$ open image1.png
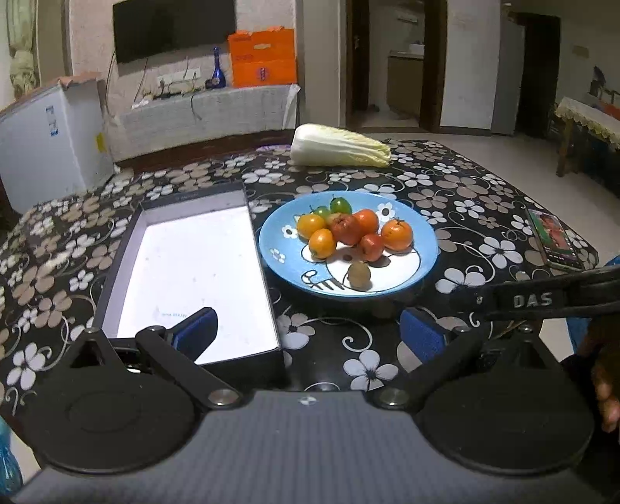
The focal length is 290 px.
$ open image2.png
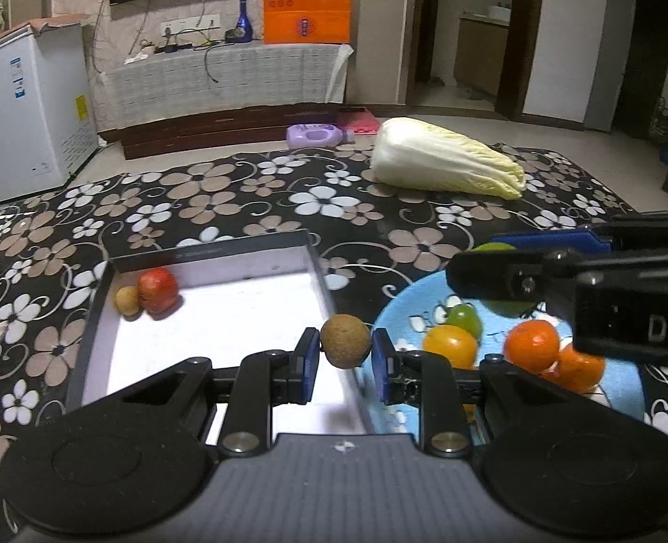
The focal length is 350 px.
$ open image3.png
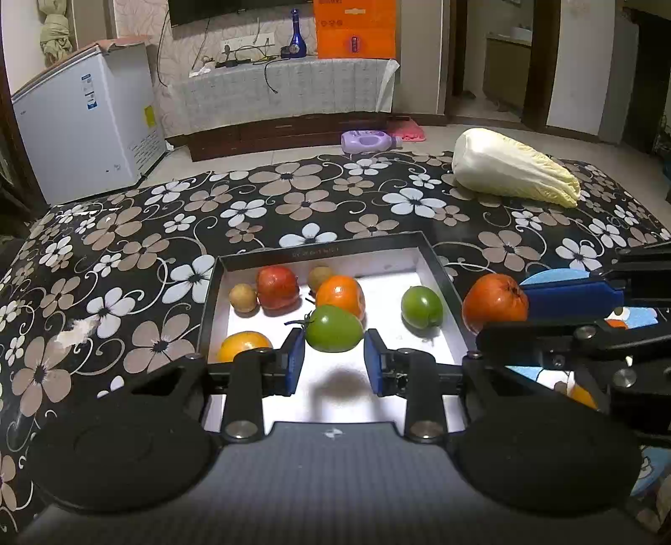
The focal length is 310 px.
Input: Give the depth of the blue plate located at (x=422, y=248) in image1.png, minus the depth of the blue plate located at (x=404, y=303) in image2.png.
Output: 8.0 centimetres
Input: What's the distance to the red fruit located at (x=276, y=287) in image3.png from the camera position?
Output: 23.3 centimetres
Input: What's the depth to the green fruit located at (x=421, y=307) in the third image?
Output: 21.7 centimetres
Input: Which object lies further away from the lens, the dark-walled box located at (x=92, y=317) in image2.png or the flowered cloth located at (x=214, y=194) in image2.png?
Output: The flowered cloth
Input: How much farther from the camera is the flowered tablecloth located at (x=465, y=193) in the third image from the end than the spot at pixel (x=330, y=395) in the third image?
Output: 28.4 centimetres
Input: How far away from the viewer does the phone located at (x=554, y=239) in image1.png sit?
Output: 33.9 centimetres
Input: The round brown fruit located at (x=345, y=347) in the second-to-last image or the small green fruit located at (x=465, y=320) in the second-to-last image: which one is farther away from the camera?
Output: The small green fruit
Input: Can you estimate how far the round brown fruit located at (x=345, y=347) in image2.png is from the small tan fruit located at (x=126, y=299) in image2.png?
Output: 19.6 centimetres
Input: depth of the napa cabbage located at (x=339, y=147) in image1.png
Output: 53.3 centimetres
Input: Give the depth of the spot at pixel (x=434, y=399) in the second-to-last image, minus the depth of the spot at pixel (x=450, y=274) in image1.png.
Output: -23.2 centimetres
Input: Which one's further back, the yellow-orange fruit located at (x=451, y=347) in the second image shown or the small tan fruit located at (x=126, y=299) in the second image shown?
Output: The small tan fruit
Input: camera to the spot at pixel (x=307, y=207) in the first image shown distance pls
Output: 39.3 centimetres
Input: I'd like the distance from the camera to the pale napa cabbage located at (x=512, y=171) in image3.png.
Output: 33.6 centimetres
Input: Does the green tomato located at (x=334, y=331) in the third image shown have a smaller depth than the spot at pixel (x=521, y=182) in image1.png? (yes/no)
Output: Yes
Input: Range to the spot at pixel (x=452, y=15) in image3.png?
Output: 144.7 centimetres
